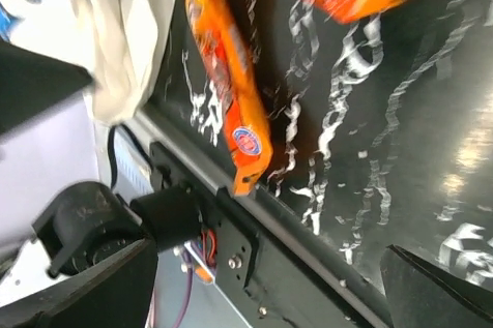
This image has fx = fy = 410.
Prompt: Distance from the end of the fingers to the orange razor packet at [225, 54], please. Give it in m. No need to be exact.
Response: approximately 0.20 m

